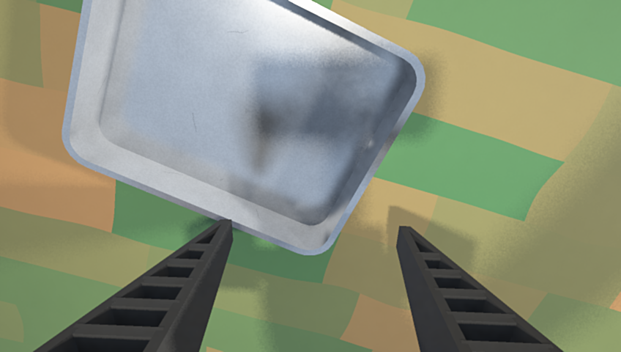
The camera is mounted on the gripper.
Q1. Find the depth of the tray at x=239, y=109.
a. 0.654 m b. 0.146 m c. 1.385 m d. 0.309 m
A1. b

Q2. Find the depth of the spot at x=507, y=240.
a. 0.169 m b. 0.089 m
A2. a

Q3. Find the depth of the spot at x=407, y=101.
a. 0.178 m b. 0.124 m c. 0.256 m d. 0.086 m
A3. b

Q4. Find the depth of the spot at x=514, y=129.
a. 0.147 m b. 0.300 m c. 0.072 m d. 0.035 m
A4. a

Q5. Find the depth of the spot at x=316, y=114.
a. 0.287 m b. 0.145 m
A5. b

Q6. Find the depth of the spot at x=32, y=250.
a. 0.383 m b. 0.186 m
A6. b

